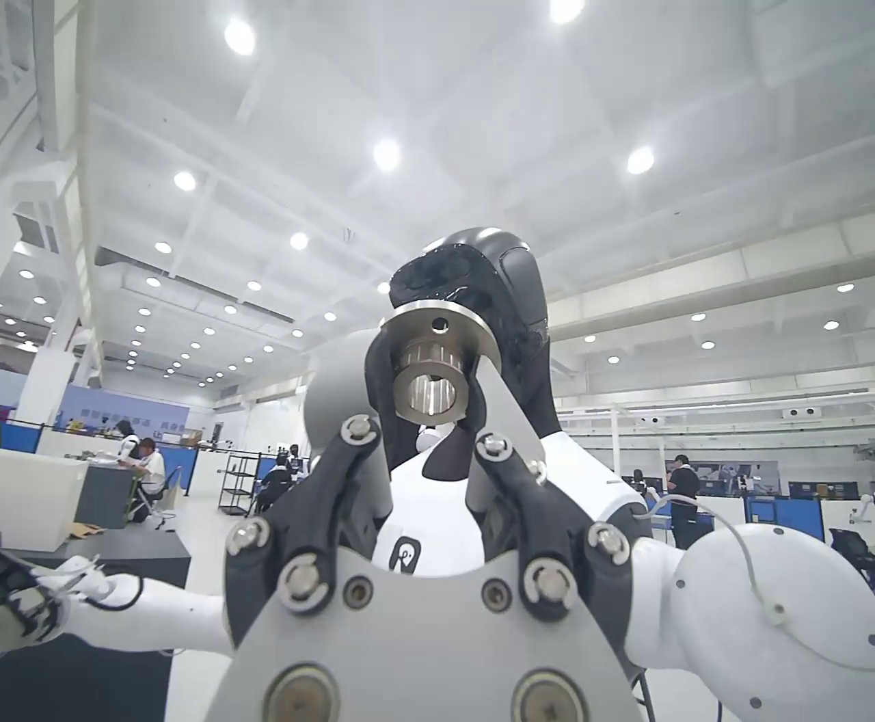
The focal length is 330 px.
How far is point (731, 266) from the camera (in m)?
3.895
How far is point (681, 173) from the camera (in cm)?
335.2
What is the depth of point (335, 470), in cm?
8.0
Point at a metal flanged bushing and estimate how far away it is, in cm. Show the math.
Pixel: (435, 339)
Edge pixels: (434, 300), (454, 421)
Apparent span = √((454 - 434)² + (421 - 300)²) = 123 px
True span ≈ 5.1 cm
Depth = focal length × true span / apparent span = 330 × 5.1 / 123 = 13.7 cm
